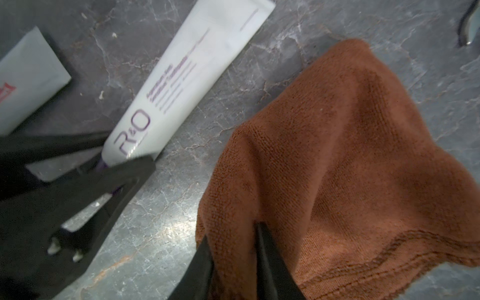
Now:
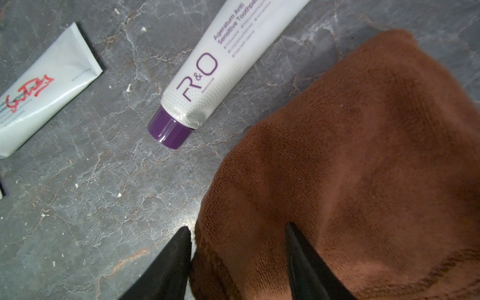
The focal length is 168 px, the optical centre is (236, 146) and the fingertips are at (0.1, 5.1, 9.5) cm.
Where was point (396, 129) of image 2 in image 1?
[356, 128]
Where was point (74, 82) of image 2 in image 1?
[40, 90]
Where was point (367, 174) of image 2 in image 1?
[332, 168]
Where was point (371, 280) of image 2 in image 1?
[334, 262]
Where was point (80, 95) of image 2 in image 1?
[47, 103]
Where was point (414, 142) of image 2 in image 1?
[370, 140]
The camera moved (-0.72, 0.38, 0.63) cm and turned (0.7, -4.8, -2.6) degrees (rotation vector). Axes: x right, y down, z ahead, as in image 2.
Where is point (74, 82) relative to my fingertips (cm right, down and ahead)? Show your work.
In image 1: (40, 90)
Lens distortion: small
With the camera's turn undone = (40, 90) rotated by (-0.7, 4.8, 2.6) degrees = (73, 89)
Shift in y = 89 - 82 = 7 px, too small to triangulate
Depth: about 14.8 cm
Right of the camera: about -14.3 cm
Down from the camera: about -5.3 cm
From the fingertips = (right, down, depth) - fingertips = (-14.3, -5.3, 14.8) - (0.1, 5.1, 9.5) = (-14.4, -10.4, 5.3) cm
If I closed now, would that point be between the fingertips? no
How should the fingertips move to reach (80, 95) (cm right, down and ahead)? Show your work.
In image 1: (47, 103)
Lens distortion: small
With the camera's turn undone = (47, 103) rotated by (-0.7, 4.8, 2.6) degrees = (79, 101)
Shift in y = 101 - 95 = 6 px, too small to triangulate
Depth: about 16.1 cm
Right of the camera: about -15.0 cm
Down from the camera: about -4.6 cm
From the fingertips = (right, down, depth) - fingertips = (-15.0, -4.6, 16.1) - (0.1, 5.1, 9.5) = (-15.1, -9.7, 6.6) cm
If I closed now, would that point be between the fingertips? no
